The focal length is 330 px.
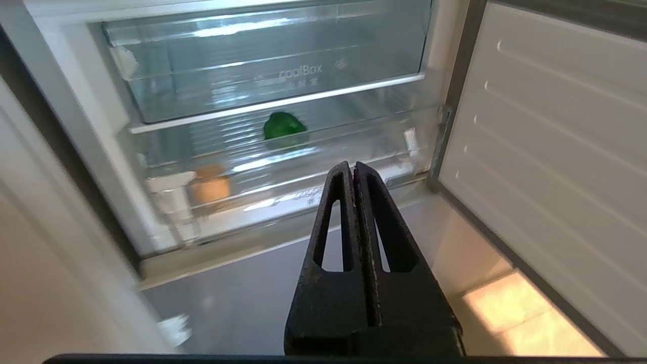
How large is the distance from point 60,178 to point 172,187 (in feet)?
0.49

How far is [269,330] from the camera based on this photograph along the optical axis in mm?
806

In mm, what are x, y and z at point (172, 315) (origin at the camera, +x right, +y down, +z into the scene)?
(-291, 254, 613)

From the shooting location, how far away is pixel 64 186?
0.48 metres

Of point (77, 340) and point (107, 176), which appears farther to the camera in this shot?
point (77, 340)

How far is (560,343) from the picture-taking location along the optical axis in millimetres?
1239

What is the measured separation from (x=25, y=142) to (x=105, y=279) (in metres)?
0.30

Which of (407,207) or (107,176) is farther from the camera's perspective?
(407,207)

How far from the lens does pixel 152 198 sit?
53.1 cm

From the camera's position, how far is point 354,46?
1.802 feet

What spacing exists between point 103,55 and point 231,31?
16.1 cm

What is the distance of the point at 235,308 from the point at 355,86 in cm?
51.3

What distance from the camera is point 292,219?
62.6cm

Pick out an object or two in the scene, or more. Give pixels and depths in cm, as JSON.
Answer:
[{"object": "green bell pepper", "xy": [283, 126], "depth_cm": 61.4}, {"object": "lowest panel", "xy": [242, 303], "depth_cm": 68.6}]

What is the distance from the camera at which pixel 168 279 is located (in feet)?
1.80

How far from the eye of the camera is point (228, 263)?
589mm

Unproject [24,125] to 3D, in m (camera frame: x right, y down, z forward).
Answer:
(-0.386, -0.071, 0.412)

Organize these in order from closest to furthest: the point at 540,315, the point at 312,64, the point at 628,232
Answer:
1. the point at 628,232
2. the point at 312,64
3. the point at 540,315
